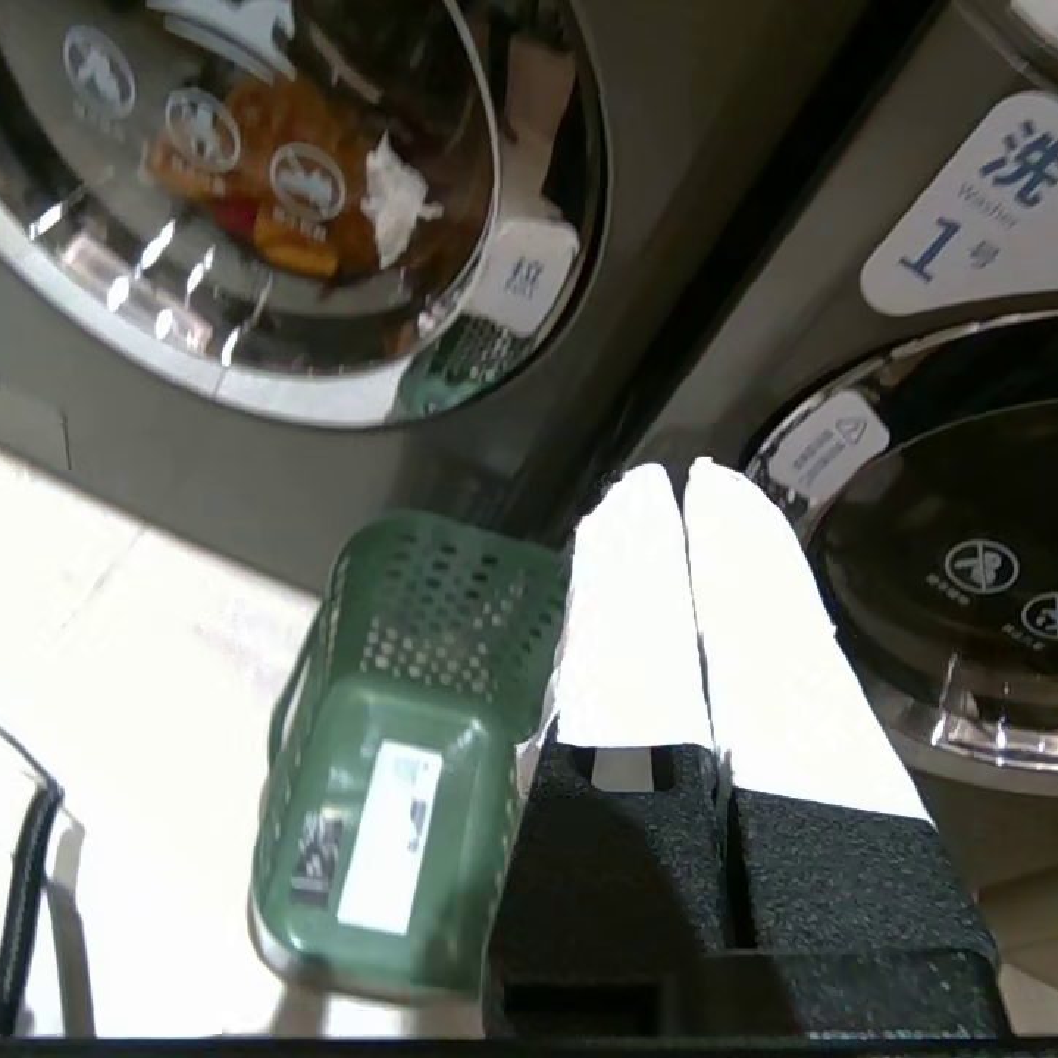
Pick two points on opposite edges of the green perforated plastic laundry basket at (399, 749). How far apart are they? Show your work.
Physical size: about 45.0 cm
Opposite edges: (348, 989), (449, 522)
Size in the image = sqrt((449 - 348)^2 + (989 - 522)^2) = 478 px
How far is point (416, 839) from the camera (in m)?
1.020
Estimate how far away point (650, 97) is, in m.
0.558
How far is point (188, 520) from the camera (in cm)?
105.0
